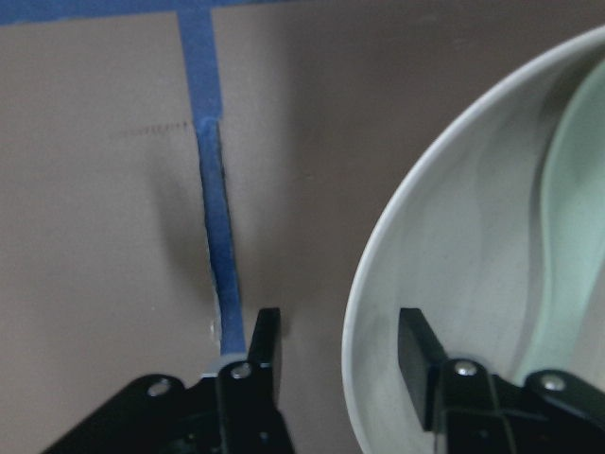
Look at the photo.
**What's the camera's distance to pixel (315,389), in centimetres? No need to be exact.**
18 centimetres.

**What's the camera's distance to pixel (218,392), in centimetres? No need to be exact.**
10 centimetres.

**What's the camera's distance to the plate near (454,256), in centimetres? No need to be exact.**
15 centimetres.

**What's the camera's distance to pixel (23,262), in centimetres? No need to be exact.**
15 centimetres.

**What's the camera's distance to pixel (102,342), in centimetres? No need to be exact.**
16 centimetres.

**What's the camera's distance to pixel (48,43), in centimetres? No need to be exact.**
13 centimetres.

